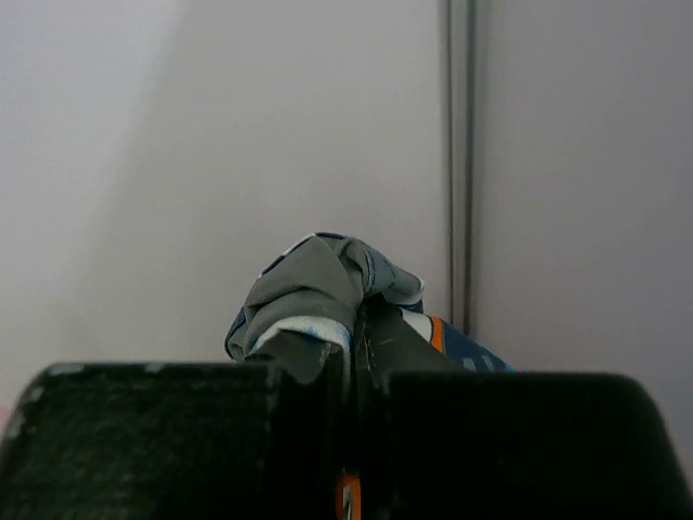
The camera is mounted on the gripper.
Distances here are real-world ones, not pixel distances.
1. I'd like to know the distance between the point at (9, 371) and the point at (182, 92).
0.318 m
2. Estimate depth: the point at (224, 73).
0.331 m
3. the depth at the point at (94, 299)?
0.393 m
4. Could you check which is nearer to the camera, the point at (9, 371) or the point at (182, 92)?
the point at (182, 92)
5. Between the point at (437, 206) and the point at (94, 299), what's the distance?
0.349 m
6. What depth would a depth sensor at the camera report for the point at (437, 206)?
0.447 m
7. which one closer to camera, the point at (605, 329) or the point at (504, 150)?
the point at (605, 329)
